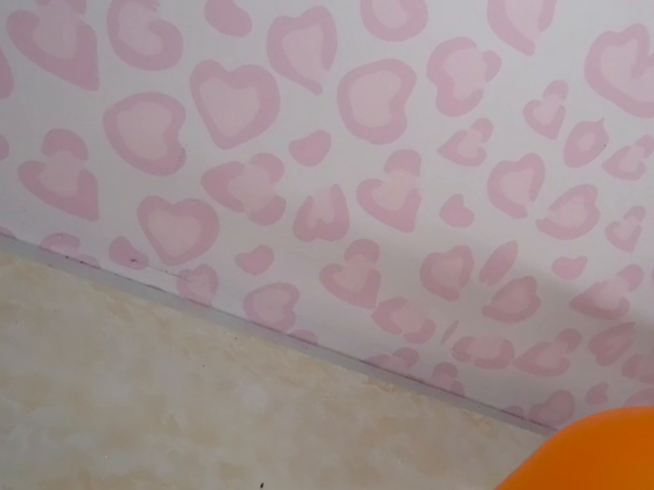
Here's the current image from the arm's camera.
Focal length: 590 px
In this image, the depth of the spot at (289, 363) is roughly 22.9 inches.
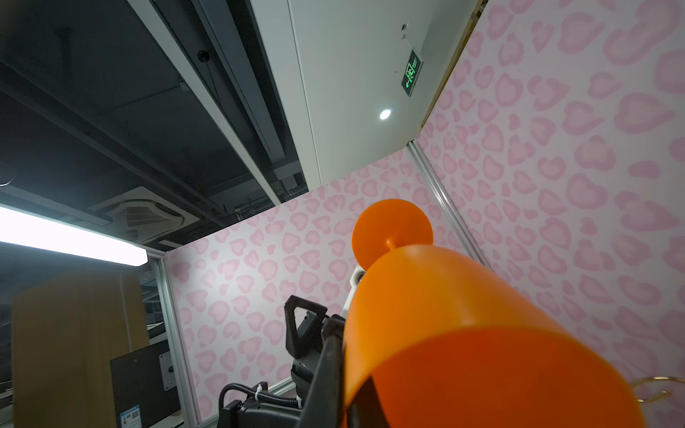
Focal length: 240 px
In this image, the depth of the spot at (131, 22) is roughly 68.5 inches.
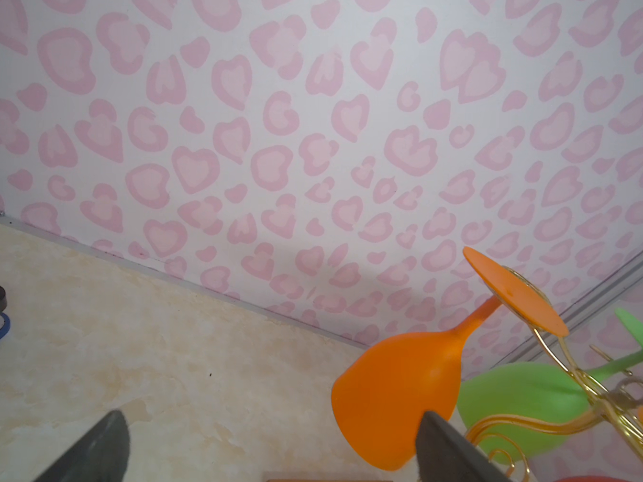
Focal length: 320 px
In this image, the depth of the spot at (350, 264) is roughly 25.6 inches.
